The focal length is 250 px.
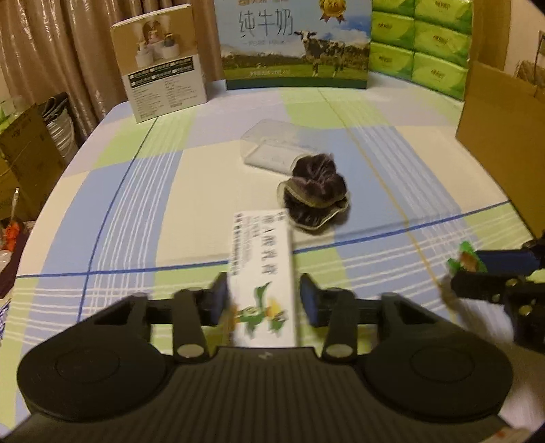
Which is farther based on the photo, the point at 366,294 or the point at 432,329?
the point at 366,294

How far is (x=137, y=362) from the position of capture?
51 millimetres

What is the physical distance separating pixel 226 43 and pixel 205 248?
1.211 ft

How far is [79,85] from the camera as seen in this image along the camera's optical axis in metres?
0.93

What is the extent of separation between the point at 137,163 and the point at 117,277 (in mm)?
168

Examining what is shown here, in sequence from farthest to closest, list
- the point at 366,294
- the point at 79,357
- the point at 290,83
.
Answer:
1. the point at 290,83
2. the point at 366,294
3. the point at 79,357

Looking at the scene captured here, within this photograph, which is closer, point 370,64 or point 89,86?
point 370,64

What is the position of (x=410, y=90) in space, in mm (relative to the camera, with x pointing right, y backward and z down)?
(303, -424, -266)

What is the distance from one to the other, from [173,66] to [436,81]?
0.53 meters

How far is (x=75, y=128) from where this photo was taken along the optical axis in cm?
103.8

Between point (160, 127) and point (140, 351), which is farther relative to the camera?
point (160, 127)

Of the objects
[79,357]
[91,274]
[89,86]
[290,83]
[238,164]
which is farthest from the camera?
[89,86]

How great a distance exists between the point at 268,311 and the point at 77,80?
4.777 feet

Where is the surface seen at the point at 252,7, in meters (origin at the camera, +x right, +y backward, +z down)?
(-0.023, -0.317, -0.348)

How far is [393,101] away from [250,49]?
10.53 inches

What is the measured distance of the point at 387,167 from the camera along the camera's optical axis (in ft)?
0.83

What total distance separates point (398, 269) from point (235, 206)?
5.80 inches

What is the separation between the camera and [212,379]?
0.05m

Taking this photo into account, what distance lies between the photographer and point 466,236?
0.600 feet

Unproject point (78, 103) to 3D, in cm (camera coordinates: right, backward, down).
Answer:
(-98.8, -97.5, -60.0)

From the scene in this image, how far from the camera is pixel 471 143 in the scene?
259mm

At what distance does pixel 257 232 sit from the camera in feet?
0.54

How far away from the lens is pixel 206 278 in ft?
0.59
